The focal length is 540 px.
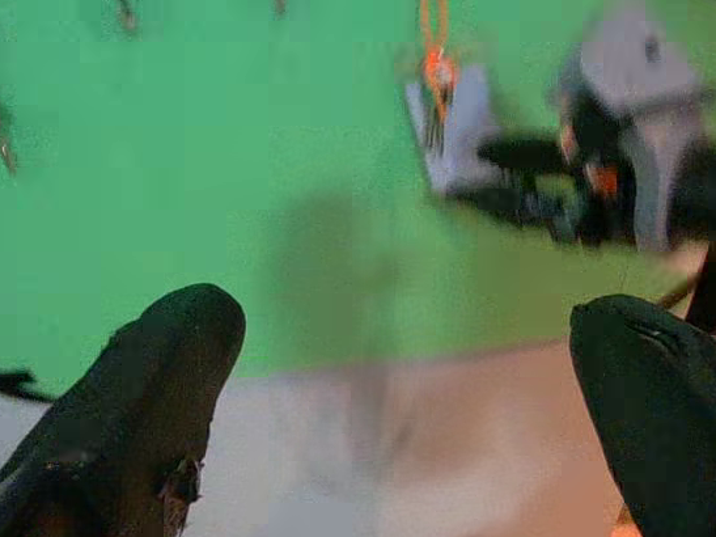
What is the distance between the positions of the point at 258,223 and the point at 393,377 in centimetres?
18.9

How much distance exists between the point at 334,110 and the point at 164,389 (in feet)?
0.944

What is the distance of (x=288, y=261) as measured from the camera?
1.282 ft

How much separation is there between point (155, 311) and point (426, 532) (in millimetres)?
620

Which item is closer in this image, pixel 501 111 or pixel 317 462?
pixel 501 111

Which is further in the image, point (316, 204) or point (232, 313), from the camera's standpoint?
point (316, 204)

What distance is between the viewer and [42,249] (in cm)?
35.9

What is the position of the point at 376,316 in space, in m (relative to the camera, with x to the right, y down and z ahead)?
(0.015, 0.039, 0.428)

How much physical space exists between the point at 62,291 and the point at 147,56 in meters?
0.183

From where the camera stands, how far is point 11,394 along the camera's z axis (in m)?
0.428

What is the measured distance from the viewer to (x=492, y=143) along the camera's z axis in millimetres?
327

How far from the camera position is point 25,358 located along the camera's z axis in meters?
0.410

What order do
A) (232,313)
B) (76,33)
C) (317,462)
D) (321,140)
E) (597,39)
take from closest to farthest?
(232,313) → (597,39) → (76,33) → (321,140) → (317,462)

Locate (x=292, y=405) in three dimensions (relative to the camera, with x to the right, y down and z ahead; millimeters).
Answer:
(-58, 122, 472)

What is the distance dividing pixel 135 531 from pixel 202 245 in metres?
0.325

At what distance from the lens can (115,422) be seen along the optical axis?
2.45 inches

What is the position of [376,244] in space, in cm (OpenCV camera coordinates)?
(1.3, -1.8, 39.1)

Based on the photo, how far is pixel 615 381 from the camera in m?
0.085

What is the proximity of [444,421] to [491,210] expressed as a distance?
9.75 inches

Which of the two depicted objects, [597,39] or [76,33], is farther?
[76,33]

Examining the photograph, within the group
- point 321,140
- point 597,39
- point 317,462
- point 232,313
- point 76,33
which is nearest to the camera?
point 232,313

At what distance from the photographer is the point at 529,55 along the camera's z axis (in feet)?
1.083

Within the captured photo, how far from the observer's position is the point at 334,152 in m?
0.349
